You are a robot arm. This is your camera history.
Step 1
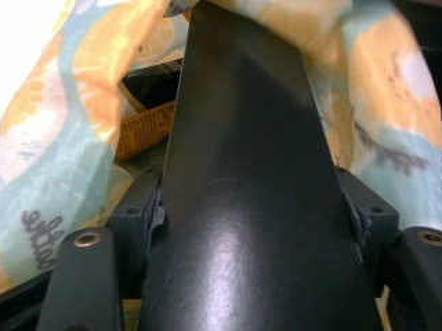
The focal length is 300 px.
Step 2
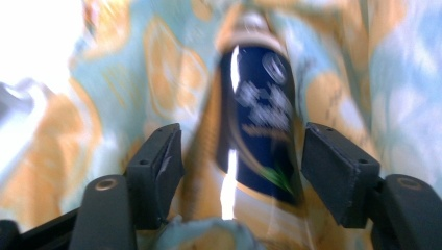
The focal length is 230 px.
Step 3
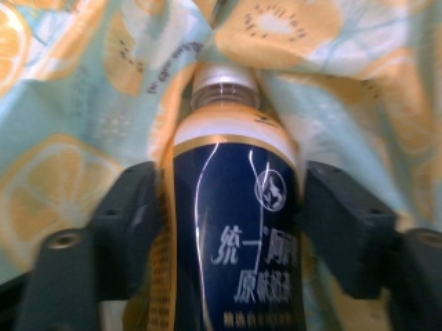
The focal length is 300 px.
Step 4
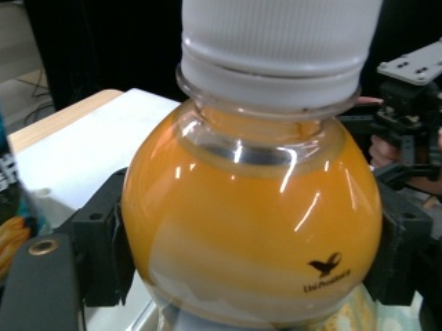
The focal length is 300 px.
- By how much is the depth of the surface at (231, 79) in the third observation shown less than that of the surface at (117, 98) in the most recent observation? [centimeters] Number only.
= 47.9
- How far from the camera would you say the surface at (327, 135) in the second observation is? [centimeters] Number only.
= 8.4
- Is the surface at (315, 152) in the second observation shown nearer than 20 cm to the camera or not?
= yes
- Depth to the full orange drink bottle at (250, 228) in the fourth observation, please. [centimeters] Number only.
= 5.9
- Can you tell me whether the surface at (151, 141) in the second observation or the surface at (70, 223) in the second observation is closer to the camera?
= surface at (70, 223) in the second observation
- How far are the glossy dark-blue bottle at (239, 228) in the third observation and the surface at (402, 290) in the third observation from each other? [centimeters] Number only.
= 3.9
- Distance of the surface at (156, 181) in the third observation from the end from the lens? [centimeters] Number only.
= 6.9
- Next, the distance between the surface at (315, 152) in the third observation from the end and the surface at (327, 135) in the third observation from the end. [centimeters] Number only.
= 0.8
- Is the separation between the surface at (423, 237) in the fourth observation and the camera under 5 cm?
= no
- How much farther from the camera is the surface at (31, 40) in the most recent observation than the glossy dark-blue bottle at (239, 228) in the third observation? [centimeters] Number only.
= 151.4
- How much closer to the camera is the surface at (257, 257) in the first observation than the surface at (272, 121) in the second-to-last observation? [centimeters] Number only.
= 3.7
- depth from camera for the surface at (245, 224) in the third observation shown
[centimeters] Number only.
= 8.2
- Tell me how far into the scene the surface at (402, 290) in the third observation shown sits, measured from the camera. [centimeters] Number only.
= 6.8
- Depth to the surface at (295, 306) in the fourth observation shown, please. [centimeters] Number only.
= 6.4
